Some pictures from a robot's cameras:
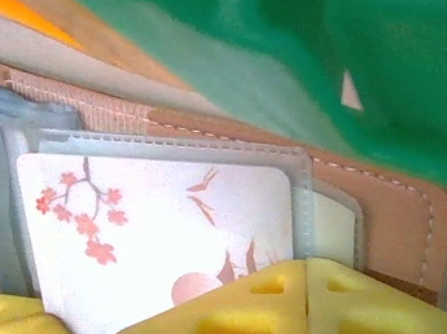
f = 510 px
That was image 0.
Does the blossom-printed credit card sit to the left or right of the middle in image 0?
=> left
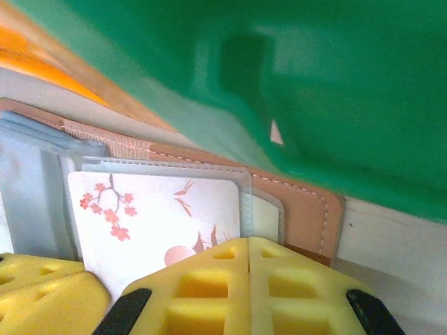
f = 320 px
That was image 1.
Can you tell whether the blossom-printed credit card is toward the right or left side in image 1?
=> left
